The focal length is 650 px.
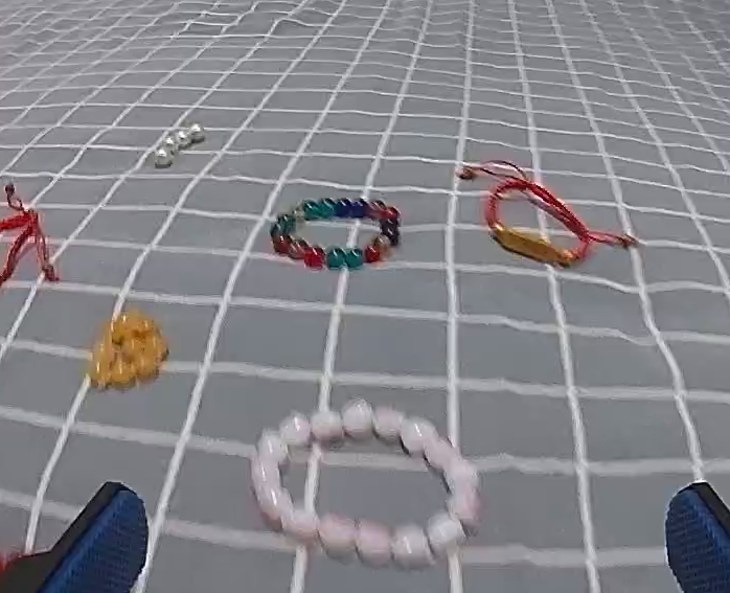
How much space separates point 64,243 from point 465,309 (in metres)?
0.21

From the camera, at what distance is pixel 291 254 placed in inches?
12.37

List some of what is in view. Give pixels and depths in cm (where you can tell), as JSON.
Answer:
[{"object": "bed", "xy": [606, 50], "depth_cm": 62.3}, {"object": "pink bracelet", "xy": [365, 495]}]

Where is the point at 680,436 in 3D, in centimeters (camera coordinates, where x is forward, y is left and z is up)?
(23.2, -12.6, -5.6)

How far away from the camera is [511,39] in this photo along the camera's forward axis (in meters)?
0.63

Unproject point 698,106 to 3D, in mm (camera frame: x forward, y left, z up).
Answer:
(521, -304, 179)

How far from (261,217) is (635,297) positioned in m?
0.20

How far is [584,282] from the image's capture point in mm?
304

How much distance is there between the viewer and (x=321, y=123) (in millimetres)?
438

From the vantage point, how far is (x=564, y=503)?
0.21 m

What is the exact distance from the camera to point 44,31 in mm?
650

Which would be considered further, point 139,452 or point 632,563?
point 139,452

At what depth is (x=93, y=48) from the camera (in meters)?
0.59

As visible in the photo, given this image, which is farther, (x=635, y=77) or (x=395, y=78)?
(x=635, y=77)

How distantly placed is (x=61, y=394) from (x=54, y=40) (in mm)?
550

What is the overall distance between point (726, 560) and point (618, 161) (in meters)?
0.38

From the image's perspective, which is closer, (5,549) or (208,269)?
(5,549)

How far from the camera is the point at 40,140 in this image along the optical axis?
0.42 metres
